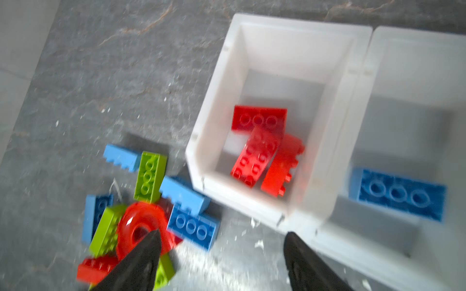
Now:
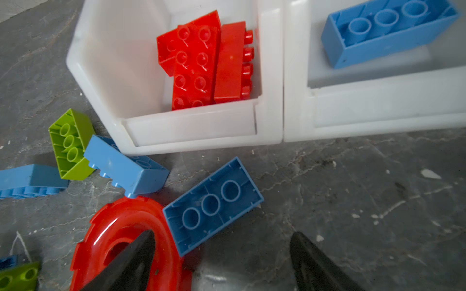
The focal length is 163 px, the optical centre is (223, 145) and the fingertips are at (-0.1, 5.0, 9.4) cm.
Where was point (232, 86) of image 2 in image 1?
[275, 186]
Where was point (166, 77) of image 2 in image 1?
[231, 131]
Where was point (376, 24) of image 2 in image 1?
[388, 194]
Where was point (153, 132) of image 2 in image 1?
[217, 189]
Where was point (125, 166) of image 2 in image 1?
[190, 198]
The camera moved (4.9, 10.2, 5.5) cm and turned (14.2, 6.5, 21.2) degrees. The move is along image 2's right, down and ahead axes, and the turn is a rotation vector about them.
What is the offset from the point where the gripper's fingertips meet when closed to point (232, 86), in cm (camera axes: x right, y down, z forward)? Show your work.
Same point in image 1: (275, 186)
Lens distortion: small
With the camera's turn undone = (275, 186) rotated by (-14.2, -6.5, -21.2) degrees = (278, 209)
Parallax in y = 209 − 86 = 123 px
Pixels from centre = 209 − 145 = 64 px
Depth = (focal length × move down − pixels from centre × move ahead) ÷ parallax = (163 × 10.2 − 64 × 5.5) ÷ 123 = (1662.6 − 352) ÷ 123 = 1310.6 ÷ 123 = 10.7 cm
Right of the camera ≈ 0.6 cm
Down from the camera ≈ -3.6 cm
Offset = (right, down, depth) − fingertips = (0.6, -3.6, 10.7) − (-0.1, 5.0, 9.4) = (0.7, -8.6, 1.3) cm
Would the fingertips close on that exact spot? no
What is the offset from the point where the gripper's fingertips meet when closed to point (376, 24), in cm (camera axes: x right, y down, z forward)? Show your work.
Same point in image 1: (388, 194)
Lens distortion: small, but non-square pixels can throw off triangulation
Estimated depth ≈ 10.7 cm
Right of the camera ≈ 10.1 cm
Down from the camera ≈ -7.4 cm
Offset = (right, down, depth) − fingertips = (10.1, -7.4, 10.7) − (-0.1, 5.0, 9.4) = (10.2, -12.4, 1.3) cm
Would the fingertips close on that exact spot? no
